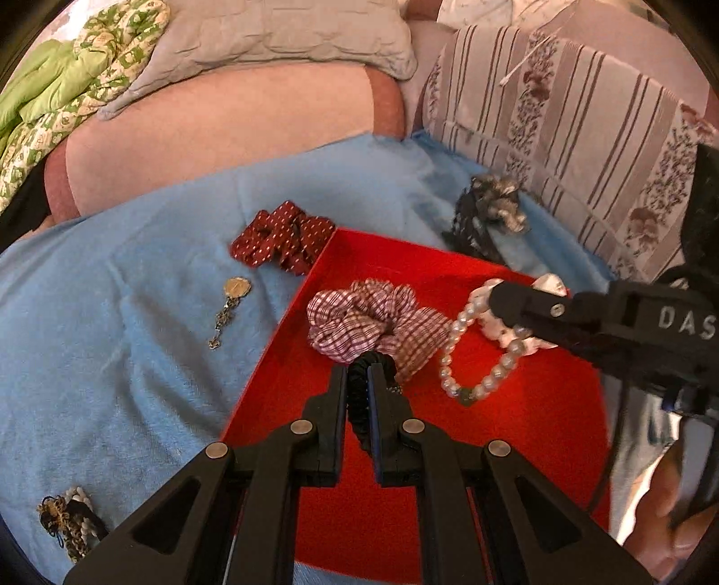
Of the surface at (x=356, y=109) and the surface at (x=342, y=262), which one is farther from the camera? The surface at (x=356, y=109).
Of the surface at (x=434, y=203) and the surface at (x=371, y=536), which one is farther from the camera? The surface at (x=434, y=203).
Of the surface at (x=251, y=285) and the surface at (x=432, y=483), which one is farther from the camera? The surface at (x=251, y=285).
Depth to the surface at (x=365, y=366), please. It's roughly 4.6 in from the lens.
Roughly how far is the surface at (x=371, y=536) from the surface at (x=365, y=366) in the actual scene? Approximately 3.9 in.
Q: distance between the surface at (x=342, y=262) and the surface at (x=251, y=285)? Roughly 3.3 in in a straight line.
